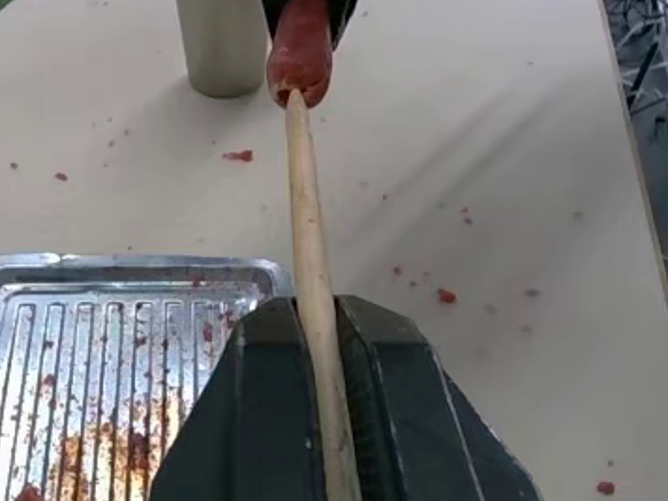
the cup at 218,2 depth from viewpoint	37.5cm.
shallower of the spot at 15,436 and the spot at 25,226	The spot at 15,436.
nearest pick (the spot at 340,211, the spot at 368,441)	The spot at 368,441.
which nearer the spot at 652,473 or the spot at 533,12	The spot at 652,473.
